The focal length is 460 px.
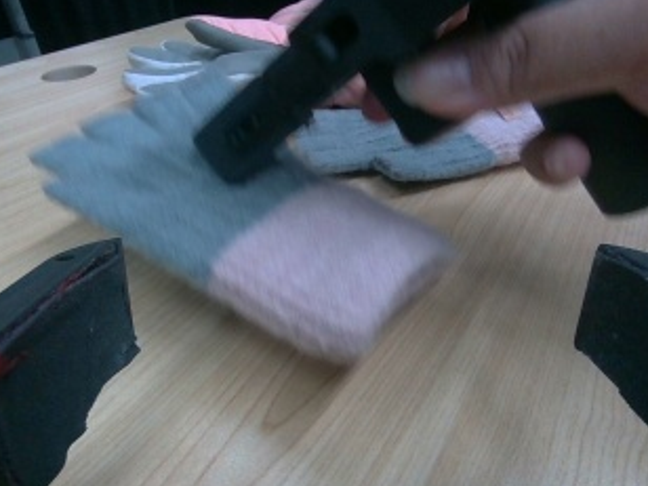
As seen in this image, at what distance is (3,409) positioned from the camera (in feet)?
0.195

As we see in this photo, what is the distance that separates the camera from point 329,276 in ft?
0.483

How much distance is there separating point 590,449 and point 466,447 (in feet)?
0.117

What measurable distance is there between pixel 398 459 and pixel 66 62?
0.502 m

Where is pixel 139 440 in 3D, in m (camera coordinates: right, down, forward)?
(-0.056, 0.060, 0.136)

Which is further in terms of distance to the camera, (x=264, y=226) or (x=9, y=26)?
(x=9, y=26)

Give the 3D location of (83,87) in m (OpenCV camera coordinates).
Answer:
(-0.213, -0.138, 0.396)

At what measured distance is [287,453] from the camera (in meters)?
0.133

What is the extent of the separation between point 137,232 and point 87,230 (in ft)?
0.288

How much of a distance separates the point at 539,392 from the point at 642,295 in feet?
0.283

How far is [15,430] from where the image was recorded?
0.202ft

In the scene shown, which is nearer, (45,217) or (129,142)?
(129,142)

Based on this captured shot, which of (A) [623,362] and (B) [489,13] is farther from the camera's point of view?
(B) [489,13]

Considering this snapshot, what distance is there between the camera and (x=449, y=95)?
0.402ft

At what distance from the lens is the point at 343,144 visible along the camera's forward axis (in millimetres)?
273

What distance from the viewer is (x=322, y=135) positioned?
0.926 ft

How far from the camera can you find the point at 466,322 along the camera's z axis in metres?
0.173

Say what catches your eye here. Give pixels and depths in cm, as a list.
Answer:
- blurred glove (184, 200): 16.0 cm
